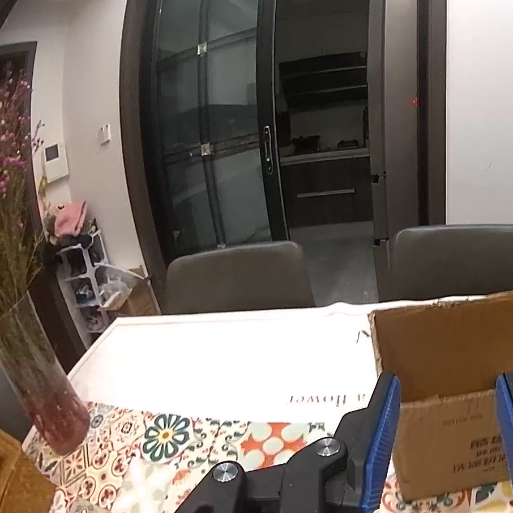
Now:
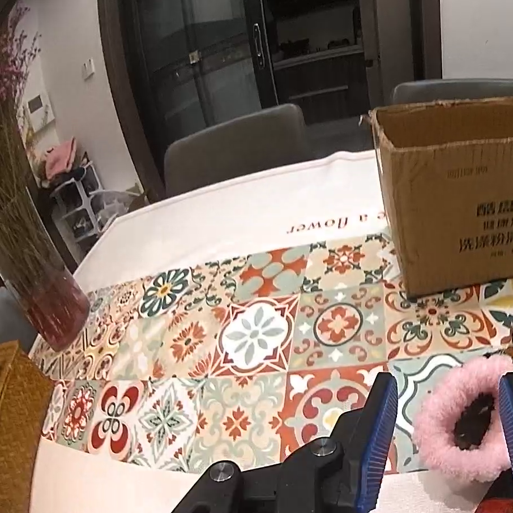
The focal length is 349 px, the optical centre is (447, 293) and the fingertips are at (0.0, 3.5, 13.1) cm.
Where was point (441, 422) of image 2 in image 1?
out of view
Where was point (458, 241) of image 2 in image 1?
[452, 466]
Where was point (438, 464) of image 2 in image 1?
out of view
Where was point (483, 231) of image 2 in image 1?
[475, 457]
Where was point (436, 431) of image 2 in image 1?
out of view
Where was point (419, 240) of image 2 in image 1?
[415, 467]
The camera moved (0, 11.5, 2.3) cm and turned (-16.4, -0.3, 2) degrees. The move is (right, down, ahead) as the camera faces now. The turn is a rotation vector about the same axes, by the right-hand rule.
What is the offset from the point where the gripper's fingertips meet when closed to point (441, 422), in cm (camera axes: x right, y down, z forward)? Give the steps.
Same point in image 1: out of view, so can't triangulate
Estimated depth ≈ 19.5 cm
Right of the camera ≈ -0.3 cm
Down from the camera ≈ 7.5 cm
Offset = (right, down, depth) − fingertips = (-0.3, 7.5, 19.5) − (0.0, 3.5, 13.1) = (-0.3, 4.0, 6.4) cm
Between the fingers? no
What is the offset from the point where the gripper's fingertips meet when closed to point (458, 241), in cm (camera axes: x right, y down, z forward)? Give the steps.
Same point in image 1: (452, 466)
Lens distortion: too large to triangulate
Estimated depth ≈ 30.3 cm
Right of the camera = (x − centre x) × depth / focal length = (458 − 447) × 30.3 / 349 = 1.0 cm
Down from the camera = (y − centre y) × depth / focal length = (241 − 293) × 30.3 / 349 = -4.5 cm
Offset = (right, down, depth) − fingertips = (1.0, -4.5, 30.3) − (0.0, 3.5, 13.1) = (1.0, -8.0, 17.2) cm
Between the fingers? no
